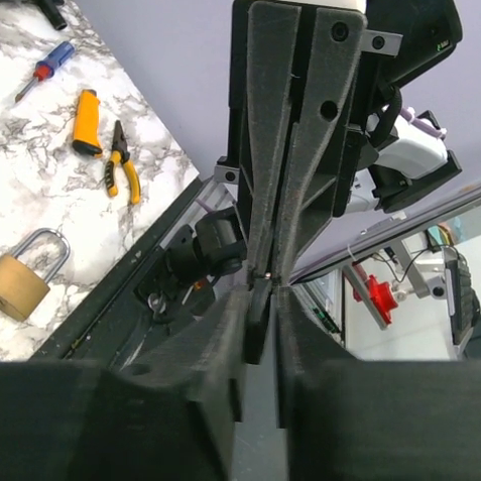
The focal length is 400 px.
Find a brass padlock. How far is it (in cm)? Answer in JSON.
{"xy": [10, 284], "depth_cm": 38.1}
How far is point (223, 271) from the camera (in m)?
0.561
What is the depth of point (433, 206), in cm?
80.7
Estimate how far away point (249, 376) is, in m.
0.678
